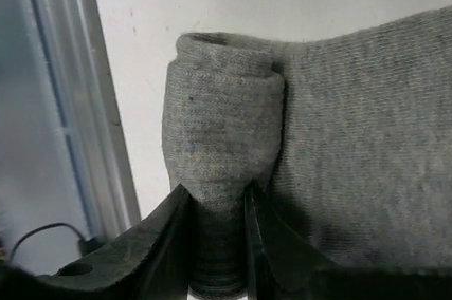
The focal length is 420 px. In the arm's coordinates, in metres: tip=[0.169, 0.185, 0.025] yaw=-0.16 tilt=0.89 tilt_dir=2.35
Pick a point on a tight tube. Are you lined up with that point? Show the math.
Tight tube: at (223, 116)
Spot straight below the gripper: (252, 176)
Offset right in the picture ≈ 0.011 m, ignoring height (the point only appears left of the landing spot because of the viewpoint)
Offset up in the picture ≈ 0.034 m
Picture right, in the arm's axes = (cos(yaw), sin(yaw)) = (cos(-0.16), sin(-0.16)) = (0.987, -0.159)
Picture up, in the arm's axes = (-sin(yaw), cos(yaw)) = (0.159, 0.987)
Move = offset right · picture right + offset up · picture up = 0.011 · (0.987, -0.159) + 0.034 · (0.159, 0.987) = (0.016, 0.032) m
New position = tip + move = (0.169, 0.185) + (0.016, 0.032) = (0.185, 0.217) m
Distance to move = √(0.016² + 0.032²) = 0.036 m
Lined up (within 0.02 m)? 0.036 ≥ 0.02, so no
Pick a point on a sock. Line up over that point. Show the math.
Sock: at (416, 133)
Spot straight below the gripper: (252, 176)
Offset right in the picture ≈ 0.059 m
Offset up in the picture ≈ 0.036 m
Picture right, in the arm's axes = (cos(yaw), sin(yaw)) = (cos(-0.16), sin(-0.16)) = (0.987, -0.159)
Picture up, in the arm's axes = (-sin(yaw), cos(yaw)) = (0.159, 0.987)
Move = offset right · picture right + offset up · picture up = 0.059 · (0.987, -0.159) + 0.036 · (0.159, 0.987) = (0.064, 0.026) m
New position = tip + move = (0.169, 0.185) + (0.064, 0.026) = (0.233, 0.211) m
Distance to move = √(0.064² + 0.026²) = 0.069 m
Lined up before the move (within 0.02 m)? 0.069 ≥ 0.02, so no
